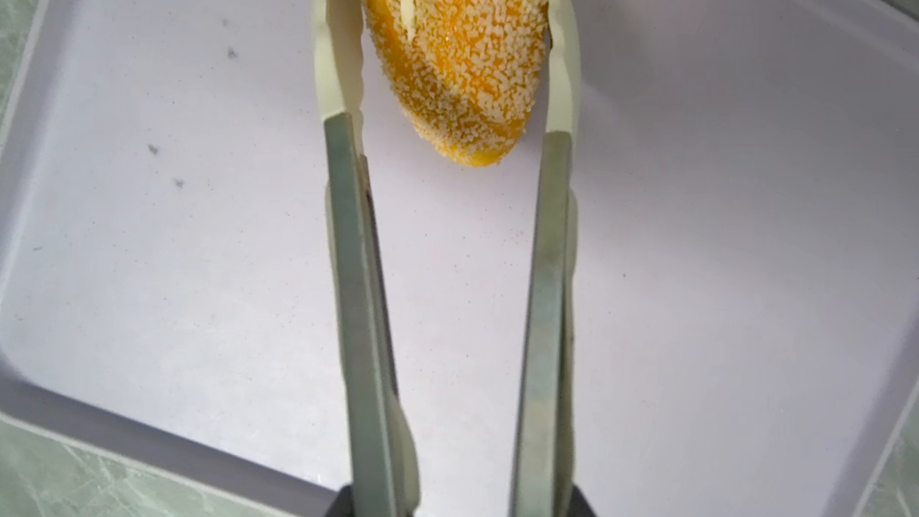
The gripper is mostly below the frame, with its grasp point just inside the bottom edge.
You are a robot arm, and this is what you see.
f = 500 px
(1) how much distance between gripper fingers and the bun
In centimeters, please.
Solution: 12.2 centimetres
